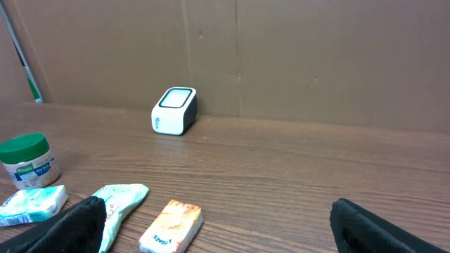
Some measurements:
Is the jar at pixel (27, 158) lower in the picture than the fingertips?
No
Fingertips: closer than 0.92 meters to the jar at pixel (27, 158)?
Yes
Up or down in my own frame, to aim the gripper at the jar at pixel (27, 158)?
down
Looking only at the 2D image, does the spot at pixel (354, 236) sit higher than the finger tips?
No
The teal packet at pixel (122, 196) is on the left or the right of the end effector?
left
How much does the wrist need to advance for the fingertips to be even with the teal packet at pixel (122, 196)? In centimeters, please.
19
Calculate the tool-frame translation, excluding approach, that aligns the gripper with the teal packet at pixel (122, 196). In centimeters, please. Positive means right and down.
[-15, 17]
